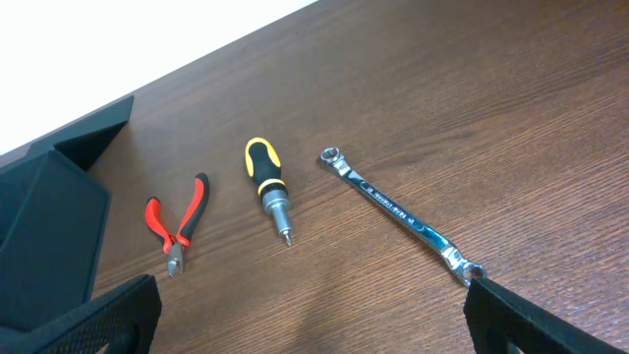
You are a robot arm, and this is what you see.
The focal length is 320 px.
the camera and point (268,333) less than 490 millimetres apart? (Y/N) Y
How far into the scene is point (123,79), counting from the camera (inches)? It's about 22 inches away.
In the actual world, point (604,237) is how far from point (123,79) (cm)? That's roughly 66 centimetres.
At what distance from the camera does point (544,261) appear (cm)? About 19 centimetres.
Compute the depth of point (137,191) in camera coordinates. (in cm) About 37 centimetres from the camera.
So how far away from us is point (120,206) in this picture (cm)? Depth: 36 centimetres.
